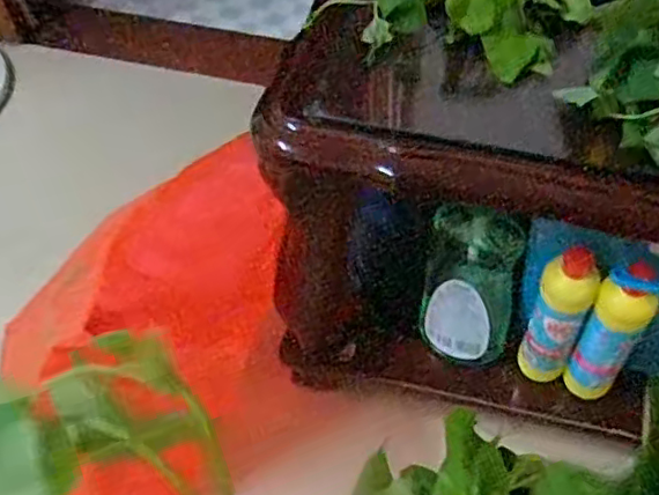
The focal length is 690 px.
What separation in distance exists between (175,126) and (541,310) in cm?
114.4

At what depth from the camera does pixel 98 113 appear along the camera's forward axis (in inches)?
62.95

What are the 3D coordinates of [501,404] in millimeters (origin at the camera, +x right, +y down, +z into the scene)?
(215, 194, 827)

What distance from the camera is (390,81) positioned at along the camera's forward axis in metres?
0.65

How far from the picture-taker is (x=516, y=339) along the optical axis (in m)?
0.81

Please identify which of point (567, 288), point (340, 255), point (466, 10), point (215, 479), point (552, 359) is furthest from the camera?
point (340, 255)

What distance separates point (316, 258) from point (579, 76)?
15.13 inches

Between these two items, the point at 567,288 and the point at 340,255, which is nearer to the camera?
the point at 567,288

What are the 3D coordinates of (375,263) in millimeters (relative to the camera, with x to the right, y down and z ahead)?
(58, 19, 830)

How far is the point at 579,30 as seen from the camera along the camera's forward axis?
62.1cm

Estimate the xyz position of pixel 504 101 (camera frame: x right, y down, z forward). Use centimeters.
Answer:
(16.0, -13.2, 61.2)

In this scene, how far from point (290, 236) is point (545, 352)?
1.070 ft

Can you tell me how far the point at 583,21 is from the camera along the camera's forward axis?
62.2 cm

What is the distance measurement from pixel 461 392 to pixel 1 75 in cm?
115.9

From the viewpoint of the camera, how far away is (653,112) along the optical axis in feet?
1.71

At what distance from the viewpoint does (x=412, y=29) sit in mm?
632

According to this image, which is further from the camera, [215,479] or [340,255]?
[340,255]

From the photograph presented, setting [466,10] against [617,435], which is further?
[617,435]

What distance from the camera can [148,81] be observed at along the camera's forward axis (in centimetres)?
161.6

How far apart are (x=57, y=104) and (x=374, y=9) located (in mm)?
1101

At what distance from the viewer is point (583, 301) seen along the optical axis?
2.175ft

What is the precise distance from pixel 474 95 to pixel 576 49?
101 mm

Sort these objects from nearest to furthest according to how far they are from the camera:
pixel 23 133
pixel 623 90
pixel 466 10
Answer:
pixel 623 90 → pixel 466 10 → pixel 23 133
